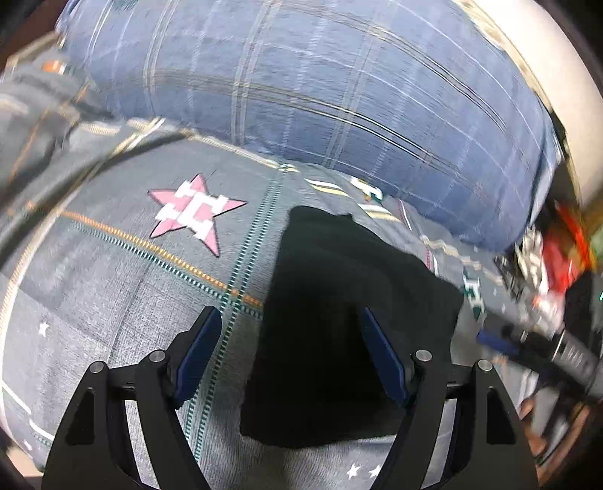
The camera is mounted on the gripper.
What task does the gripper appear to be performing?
Picking up or placing folded fabric on a bed
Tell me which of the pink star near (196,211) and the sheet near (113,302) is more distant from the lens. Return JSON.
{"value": "pink star"}
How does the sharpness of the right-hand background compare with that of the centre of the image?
The right-hand background appears blurrier than the centre of the image.
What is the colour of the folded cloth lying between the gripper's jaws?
The folded cloth is black.
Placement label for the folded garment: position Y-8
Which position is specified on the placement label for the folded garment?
Position Y-8
